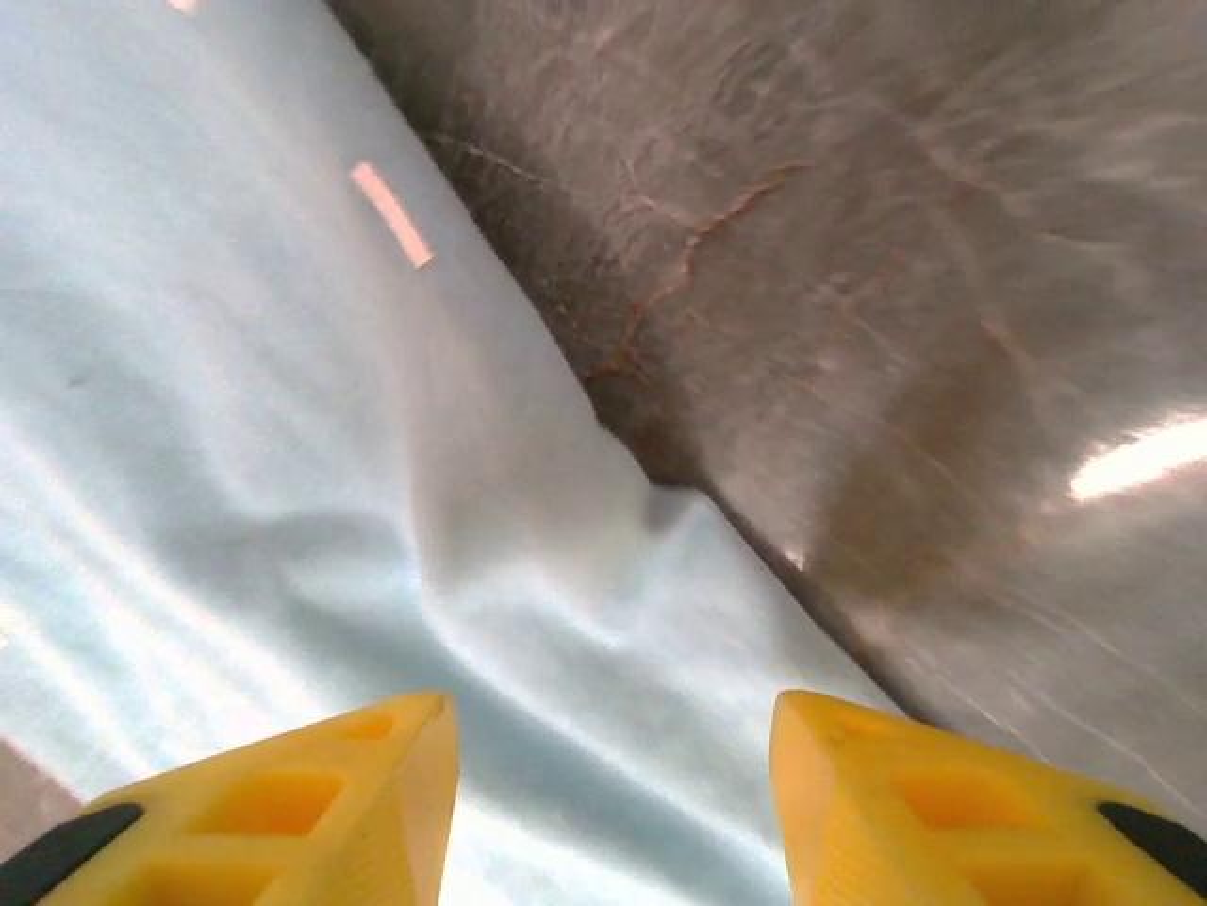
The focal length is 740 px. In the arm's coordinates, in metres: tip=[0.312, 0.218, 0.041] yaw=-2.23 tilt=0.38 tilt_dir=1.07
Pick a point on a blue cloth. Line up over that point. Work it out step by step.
Blue cloth: pixel (312, 476)
Spot straight below the gripper: (658, 633)
Gap right in the image ≈ -0.057 m
Gap up in the image ≈ 0.015 m
Image right, in the arm's axes = (cos(yaw), sin(yaw)) = (cos(-2.23), sin(-2.23)) = (-0.612, -0.790)
Image up, in the arm's axes = (-sin(yaw), cos(yaw)) = (0.790, -0.612)
Move = gap right * image right + gap up * image up = -0.057 * (-0.612, -0.790) + 0.015 * (0.790, -0.612) = (0.047, 0.036) m
Goal = tip + move = (0.312, 0.218) + (0.047, 0.036) = (0.359, 0.254) m
Length of the move = sqrt(0.047^2 + 0.036^2) = 0.059 m
Lined up before moving (within 0.02 m)? 0.059 >= 0.02, so no
